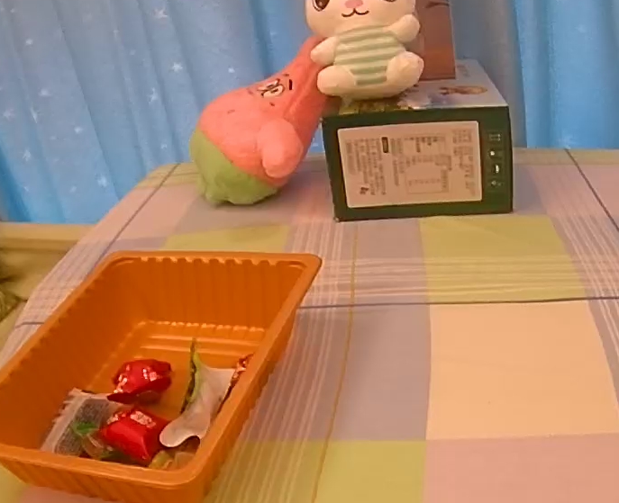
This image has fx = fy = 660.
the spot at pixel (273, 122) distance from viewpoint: 0.811 m
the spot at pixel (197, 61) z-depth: 1.166 m
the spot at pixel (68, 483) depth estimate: 0.427 m
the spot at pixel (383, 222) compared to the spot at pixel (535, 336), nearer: the spot at pixel (535, 336)
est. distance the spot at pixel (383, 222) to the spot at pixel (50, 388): 0.405 m
